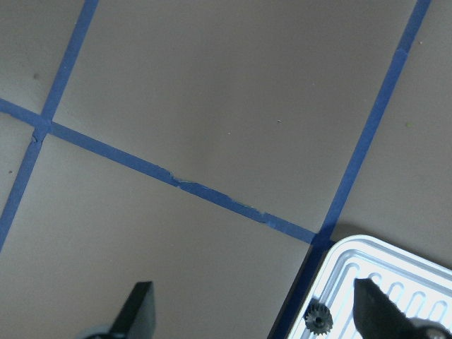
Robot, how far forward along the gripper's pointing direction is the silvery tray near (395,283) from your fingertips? Close to 4.0in.
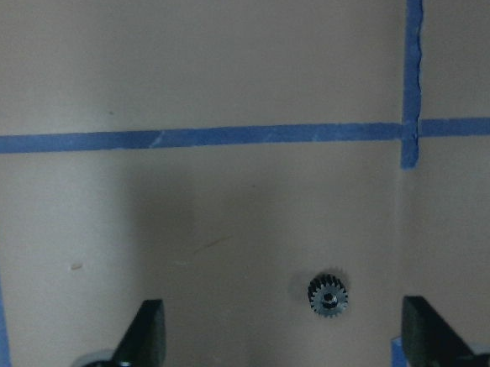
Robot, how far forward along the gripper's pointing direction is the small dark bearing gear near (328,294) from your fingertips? Close to 2.4in.
